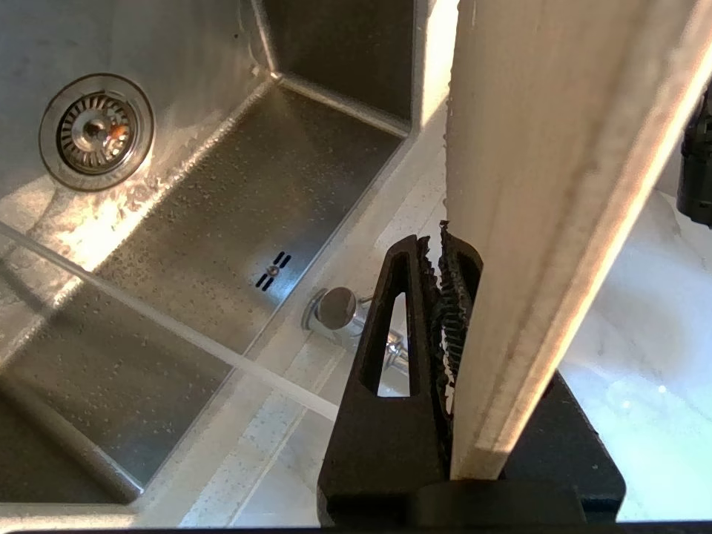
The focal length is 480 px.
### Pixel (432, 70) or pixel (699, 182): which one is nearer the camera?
pixel (699, 182)

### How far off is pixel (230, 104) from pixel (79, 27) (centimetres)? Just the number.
20.1

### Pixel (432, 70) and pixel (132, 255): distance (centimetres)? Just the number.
39.0

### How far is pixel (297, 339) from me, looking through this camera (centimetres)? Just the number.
53.3

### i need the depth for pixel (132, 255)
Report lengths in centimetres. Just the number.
53.7

